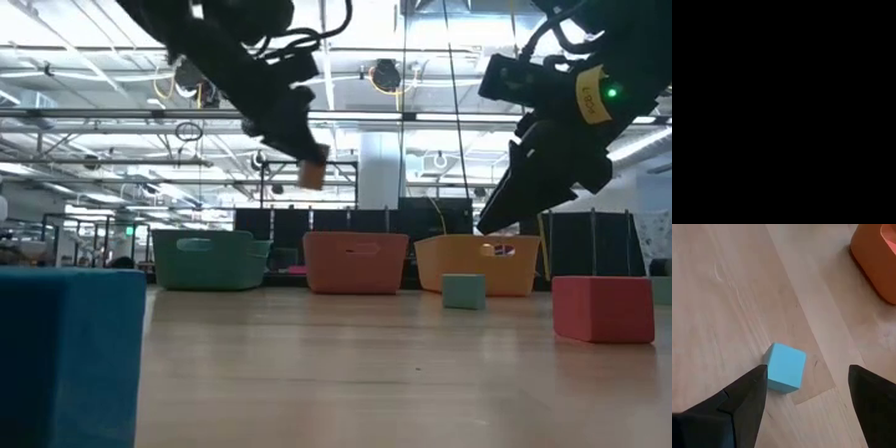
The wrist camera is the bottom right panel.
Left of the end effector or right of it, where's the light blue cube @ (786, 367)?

From what I can see, left.

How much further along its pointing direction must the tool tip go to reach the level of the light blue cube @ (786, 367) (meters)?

Approximately 0.042 meters.

